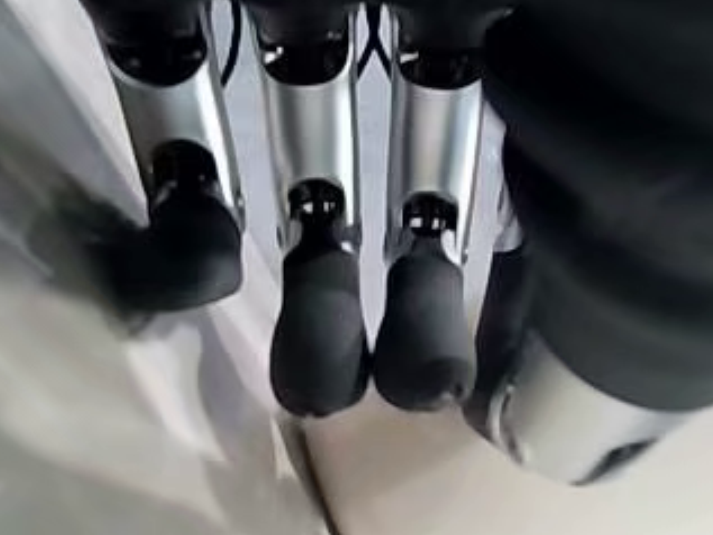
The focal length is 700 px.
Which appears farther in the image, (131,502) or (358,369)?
(358,369)

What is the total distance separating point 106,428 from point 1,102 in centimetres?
5.0

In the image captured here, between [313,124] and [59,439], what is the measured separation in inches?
3.23

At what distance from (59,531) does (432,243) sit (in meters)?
0.087

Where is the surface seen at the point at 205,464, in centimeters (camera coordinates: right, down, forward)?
(-2.3, 3.0, 10.4)

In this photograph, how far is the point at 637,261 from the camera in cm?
6.7

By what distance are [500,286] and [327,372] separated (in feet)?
0.111

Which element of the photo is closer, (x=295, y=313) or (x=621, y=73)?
(x=621, y=73)

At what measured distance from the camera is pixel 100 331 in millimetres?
93

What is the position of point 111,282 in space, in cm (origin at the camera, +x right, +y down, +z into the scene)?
(-3.7, 0.3, 11.0)

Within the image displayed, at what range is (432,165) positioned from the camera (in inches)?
5.21

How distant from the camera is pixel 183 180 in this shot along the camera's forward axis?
13.1cm

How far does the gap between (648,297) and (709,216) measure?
12 millimetres

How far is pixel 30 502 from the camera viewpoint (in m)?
0.061

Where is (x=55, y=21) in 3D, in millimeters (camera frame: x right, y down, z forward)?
(-61, -50, 152)

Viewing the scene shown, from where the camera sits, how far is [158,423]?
0.314ft

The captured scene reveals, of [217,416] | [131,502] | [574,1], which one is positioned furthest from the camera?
[217,416]

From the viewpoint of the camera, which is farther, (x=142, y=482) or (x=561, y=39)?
(x=142, y=482)

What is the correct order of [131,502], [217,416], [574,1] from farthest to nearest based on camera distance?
1. [217,416]
2. [131,502]
3. [574,1]

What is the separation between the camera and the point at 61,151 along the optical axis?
115 mm

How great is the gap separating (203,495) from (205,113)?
0.067 metres

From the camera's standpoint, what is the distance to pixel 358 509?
146 millimetres

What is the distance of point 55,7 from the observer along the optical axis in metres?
0.159
